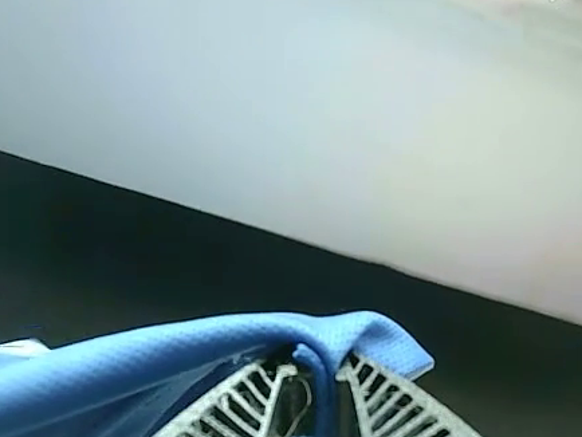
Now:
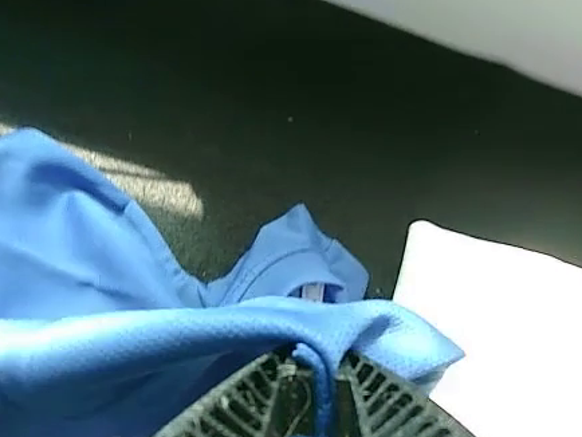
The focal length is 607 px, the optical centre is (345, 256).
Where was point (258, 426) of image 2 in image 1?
on the gripper
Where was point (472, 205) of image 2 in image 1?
hidden
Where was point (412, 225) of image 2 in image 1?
hidden
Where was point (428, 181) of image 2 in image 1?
hidden
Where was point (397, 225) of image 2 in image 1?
hidden
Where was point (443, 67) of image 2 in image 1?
[334, 271]
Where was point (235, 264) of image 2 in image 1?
out of view
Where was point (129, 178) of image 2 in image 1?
hidden
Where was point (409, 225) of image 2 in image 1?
hidden
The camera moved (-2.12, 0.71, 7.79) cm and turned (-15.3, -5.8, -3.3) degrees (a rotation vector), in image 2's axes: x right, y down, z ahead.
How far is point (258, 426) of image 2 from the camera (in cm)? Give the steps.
Match in image 1: it moves with the camera, so can't triangulate
Estimated depth ≈ 10.9 cm
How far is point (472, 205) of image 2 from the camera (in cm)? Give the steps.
Match in image 1: hidden, so can't triangulate
Estimated depth ≈ 36.4 cm
